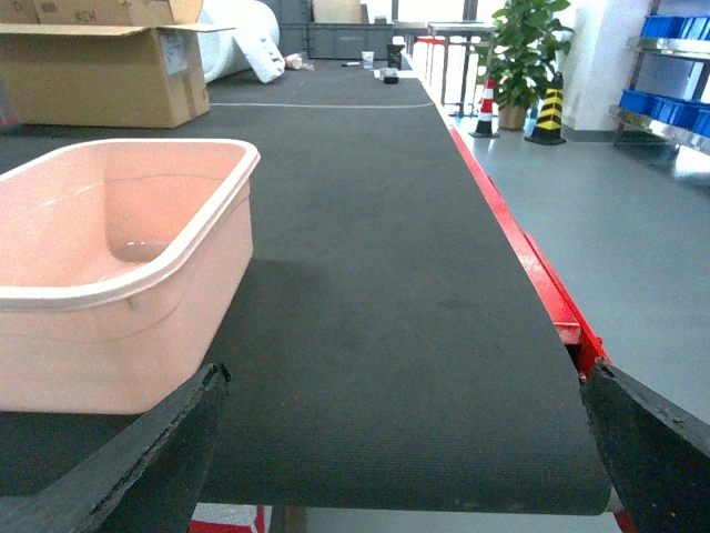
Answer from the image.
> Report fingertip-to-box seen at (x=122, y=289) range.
Looks like 0.224 meters.
